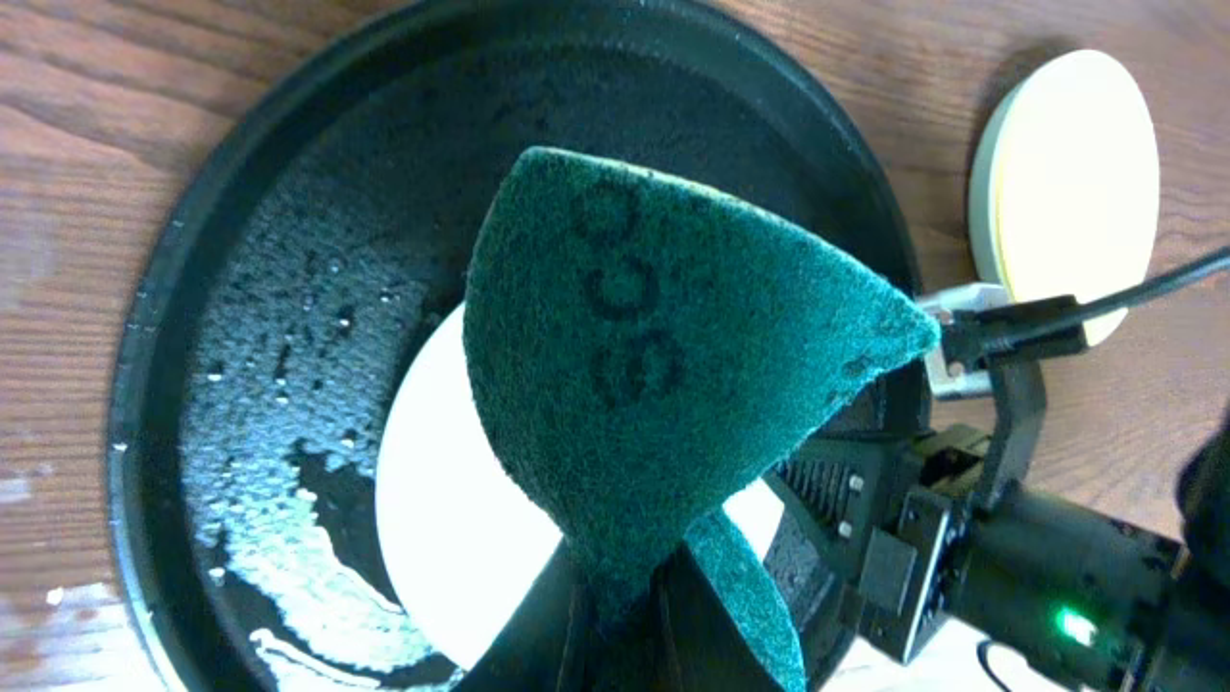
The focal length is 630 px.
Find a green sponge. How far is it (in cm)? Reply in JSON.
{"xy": [681, 329], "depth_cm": 7.6}
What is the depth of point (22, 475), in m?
0.188
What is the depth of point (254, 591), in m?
0.215
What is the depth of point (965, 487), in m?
0.218
